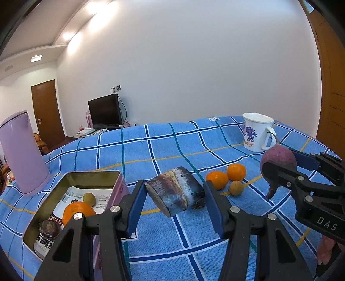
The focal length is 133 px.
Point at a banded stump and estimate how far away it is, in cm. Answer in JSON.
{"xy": [175, 191], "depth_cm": 9.5}
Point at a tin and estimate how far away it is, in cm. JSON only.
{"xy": [120, 179], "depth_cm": 20.6}
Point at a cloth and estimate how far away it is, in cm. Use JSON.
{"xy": [138, 151], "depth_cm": 35.6}
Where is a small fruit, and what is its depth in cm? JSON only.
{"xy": [236, 188], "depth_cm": 19.8}
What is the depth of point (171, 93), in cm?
138.1
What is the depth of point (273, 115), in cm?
100.7
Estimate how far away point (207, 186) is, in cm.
10.2
